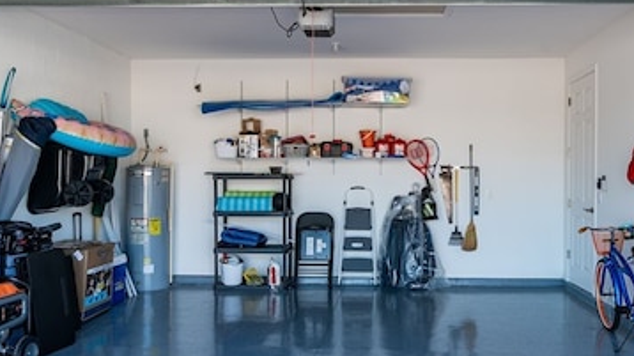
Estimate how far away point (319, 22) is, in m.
4.52
